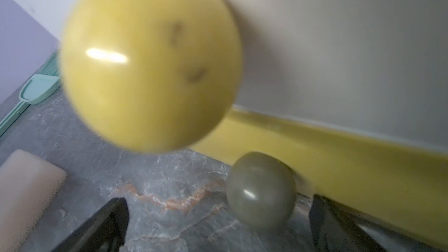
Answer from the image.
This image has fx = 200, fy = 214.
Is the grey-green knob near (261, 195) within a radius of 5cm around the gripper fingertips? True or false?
true
